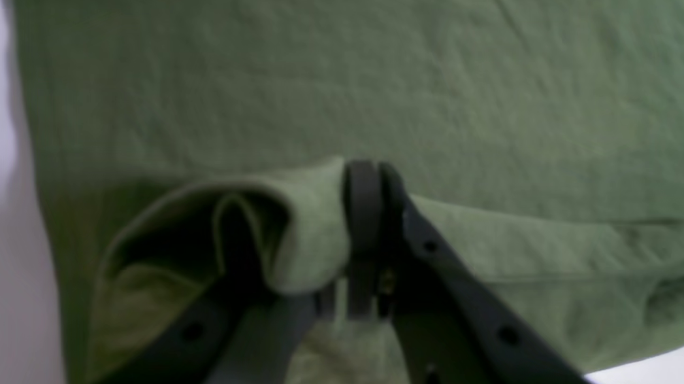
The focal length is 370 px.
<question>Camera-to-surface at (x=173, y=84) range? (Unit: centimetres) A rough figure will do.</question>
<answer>17</answer>
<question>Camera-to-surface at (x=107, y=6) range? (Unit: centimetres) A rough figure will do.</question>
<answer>17</answer>
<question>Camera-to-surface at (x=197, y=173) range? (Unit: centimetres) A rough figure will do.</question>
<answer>16</answer>
